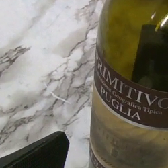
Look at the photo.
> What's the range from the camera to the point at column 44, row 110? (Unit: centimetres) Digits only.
34.6
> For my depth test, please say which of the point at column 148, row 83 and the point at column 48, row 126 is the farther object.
point at column 48, row 126
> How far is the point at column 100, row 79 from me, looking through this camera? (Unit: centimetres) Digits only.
15.0
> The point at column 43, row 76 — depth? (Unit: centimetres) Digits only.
36.6
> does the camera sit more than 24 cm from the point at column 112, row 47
No
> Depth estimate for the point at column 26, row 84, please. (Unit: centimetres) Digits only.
36.1
